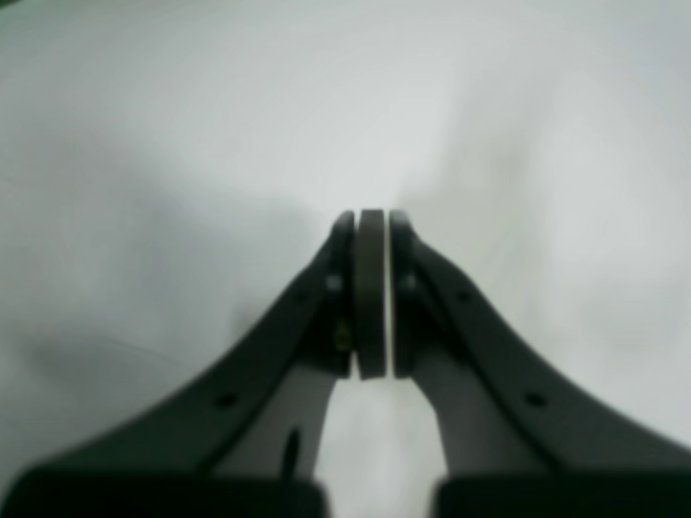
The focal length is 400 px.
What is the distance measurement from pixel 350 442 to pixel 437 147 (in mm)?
137

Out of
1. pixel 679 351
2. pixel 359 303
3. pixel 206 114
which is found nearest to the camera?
pixel 359 303

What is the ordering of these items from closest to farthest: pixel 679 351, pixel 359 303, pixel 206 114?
1. pixel 359 303
2. pixel 679 351
3. pixel 206 114

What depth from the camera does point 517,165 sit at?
177mm

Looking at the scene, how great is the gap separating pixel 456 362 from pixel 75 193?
20.9 cm

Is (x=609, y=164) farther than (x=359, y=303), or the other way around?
(x=609, y=164)

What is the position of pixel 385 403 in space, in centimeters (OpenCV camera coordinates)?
(1.7, 6.0, 16.3)

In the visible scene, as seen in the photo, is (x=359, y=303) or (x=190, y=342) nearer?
(x=359, y=303)

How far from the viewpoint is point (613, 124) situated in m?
0.175

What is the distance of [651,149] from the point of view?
17.0 cm

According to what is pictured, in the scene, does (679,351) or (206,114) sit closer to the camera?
(679,351)

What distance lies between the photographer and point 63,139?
215 mm

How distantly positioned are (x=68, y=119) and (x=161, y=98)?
5.0 cm

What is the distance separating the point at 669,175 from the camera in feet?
0.544

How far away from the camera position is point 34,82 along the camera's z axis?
0.227m

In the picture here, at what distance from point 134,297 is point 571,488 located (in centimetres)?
19.2

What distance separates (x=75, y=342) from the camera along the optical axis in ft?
0.614

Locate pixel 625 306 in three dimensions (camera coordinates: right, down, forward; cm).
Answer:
(12.0, 2.0, 15.7)

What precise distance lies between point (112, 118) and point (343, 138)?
121 millimetres

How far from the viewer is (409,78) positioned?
0.640ft

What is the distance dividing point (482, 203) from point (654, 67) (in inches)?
4.41

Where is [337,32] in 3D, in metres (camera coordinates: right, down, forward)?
(-0.004, -0.118, 0.207)

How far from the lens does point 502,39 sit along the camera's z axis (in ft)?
0.634
